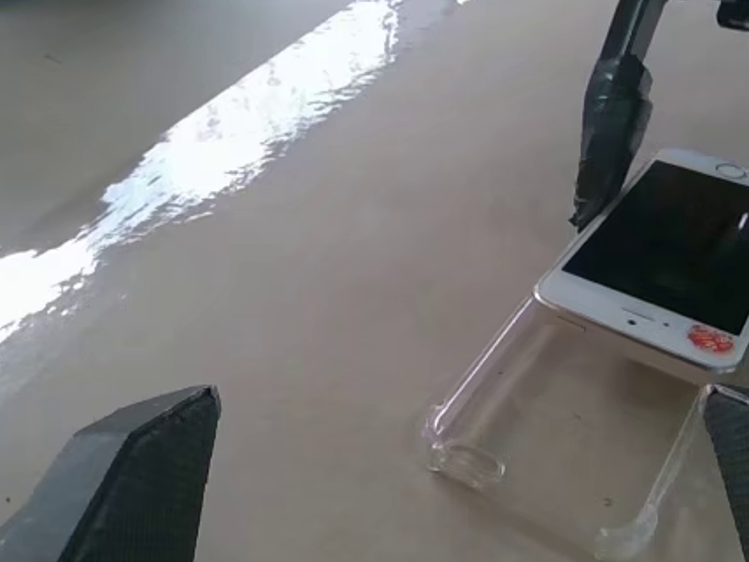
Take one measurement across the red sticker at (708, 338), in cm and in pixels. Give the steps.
True size ~ 1.1 cm
Edge pixels: (688, 332), (733, 347)
Size in the image = sqrt((733 - 688)**2 + (347 - 332)**2) = 47 px
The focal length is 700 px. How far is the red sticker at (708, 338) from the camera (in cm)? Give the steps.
Depth = focal length * true size / size in the image = 700 * 1.1 / 47 = 16.4 cm
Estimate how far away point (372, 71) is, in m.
0.306
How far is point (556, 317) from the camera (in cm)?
18.5
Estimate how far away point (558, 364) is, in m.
0.200
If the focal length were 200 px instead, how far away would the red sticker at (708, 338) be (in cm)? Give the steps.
Depth = focal length * true size / size in the image = 200 * 1.1 / 47 = 4.7 cm
